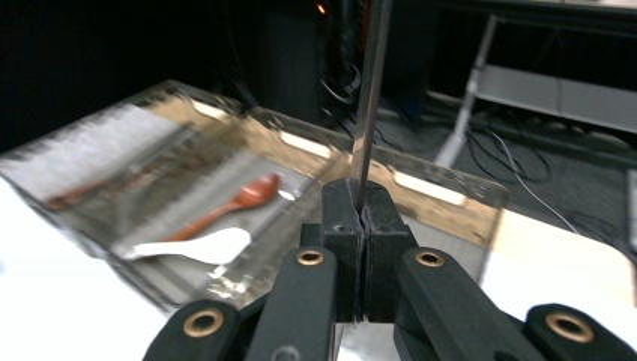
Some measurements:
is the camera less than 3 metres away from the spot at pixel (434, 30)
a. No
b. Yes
b

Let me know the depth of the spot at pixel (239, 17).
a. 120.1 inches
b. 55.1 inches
b

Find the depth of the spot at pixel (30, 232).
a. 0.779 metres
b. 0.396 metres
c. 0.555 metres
b

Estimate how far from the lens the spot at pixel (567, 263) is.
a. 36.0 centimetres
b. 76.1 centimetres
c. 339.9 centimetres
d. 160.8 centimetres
a

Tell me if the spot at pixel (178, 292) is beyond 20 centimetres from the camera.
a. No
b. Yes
b

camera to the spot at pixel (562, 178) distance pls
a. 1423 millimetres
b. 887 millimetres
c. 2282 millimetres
a

